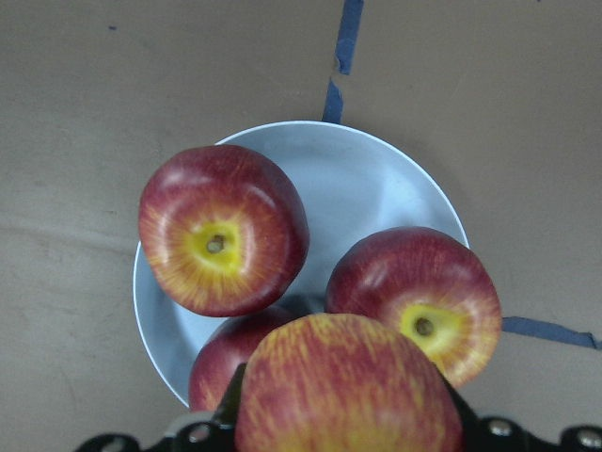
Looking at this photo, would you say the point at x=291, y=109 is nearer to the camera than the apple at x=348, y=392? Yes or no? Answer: no
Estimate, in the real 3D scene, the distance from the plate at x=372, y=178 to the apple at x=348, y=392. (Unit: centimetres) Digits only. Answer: 14.8
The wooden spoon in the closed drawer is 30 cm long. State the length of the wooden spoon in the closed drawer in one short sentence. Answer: The wooden spoon is 30 cm long.
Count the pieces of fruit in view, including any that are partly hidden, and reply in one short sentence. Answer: There are four pieces of fruit.
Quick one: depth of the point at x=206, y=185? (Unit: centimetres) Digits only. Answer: 17.5
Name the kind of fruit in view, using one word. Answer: Apples
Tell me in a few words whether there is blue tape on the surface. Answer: Yes, there is.
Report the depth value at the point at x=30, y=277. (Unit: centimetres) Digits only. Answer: 25.9
